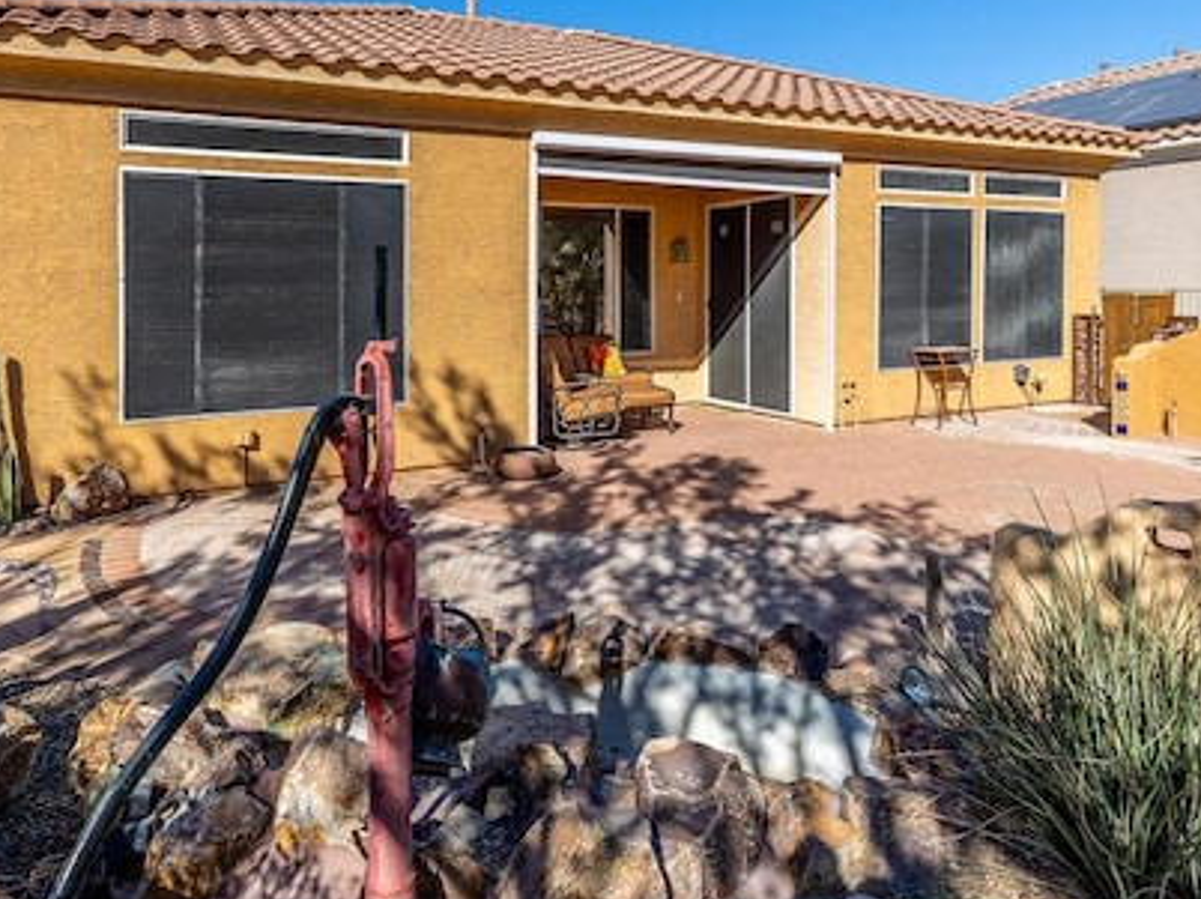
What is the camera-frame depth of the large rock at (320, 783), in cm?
276.0
